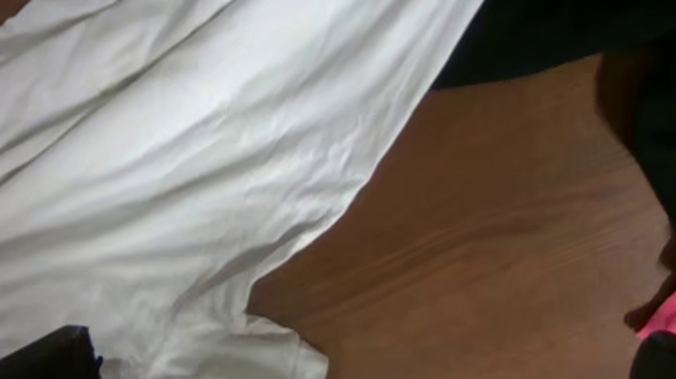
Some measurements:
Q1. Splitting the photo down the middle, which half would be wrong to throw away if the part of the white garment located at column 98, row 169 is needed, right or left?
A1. Left.

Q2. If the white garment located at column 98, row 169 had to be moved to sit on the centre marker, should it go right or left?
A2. Right.

